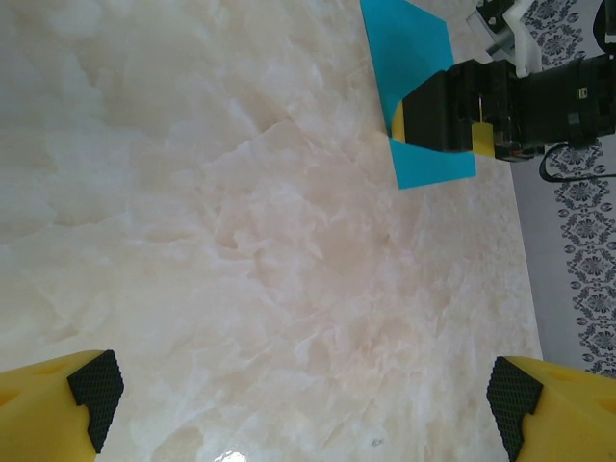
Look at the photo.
- What is the distance between the camera and pixel (57, 297)? Give it in metres. Reply in plain English.
- 0.148 m or so.
- How far is pixel (326, 74) from me, looking through this camera? Give it in metres. Reply in plain English.
- Approximately 0.287 m.
- Estimate how far from the lens pixel (533, 419) is. Give it in metres. Reply in plain English.
- That's 0.078 m.
- What's the camera's distance to pixel (223, 436)? Give it in metres. Reply in plain English.
- I'd estimate 0.190 m.
- Find the distance between pixel (522, 68) and the camera. Give it in metres. Reply in plain English.
- Its depth is about 0.292 m.
- pixel (147, 372) or pixel (192, 62) nearer to camera
Reply in plain English.
- Pixel (147, 372) is closer.
- Quick check: how far is pixel (192, 62) from pixel (533, 419)? Give it in metres. Reply in plain English.
- 0.212 m or so.
